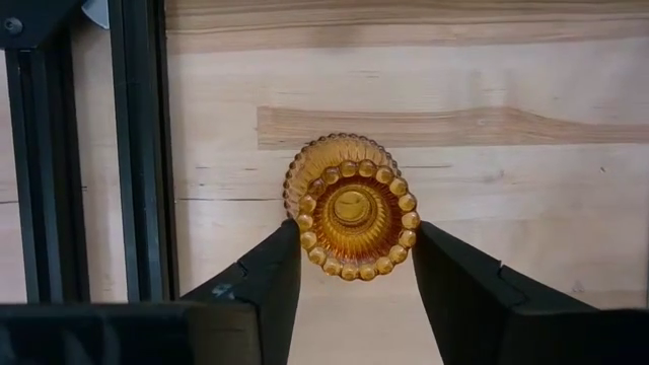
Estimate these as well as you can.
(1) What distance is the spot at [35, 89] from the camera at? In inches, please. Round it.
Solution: 7 inches
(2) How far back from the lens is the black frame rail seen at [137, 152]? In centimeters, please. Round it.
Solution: 17 centimeters
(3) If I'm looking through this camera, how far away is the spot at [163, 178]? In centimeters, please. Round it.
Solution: 18 centimeters
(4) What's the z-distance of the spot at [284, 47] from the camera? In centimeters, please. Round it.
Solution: 18 centimeters
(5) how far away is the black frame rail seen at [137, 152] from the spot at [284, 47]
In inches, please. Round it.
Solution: 4 inches
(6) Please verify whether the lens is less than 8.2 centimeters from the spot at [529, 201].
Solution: no
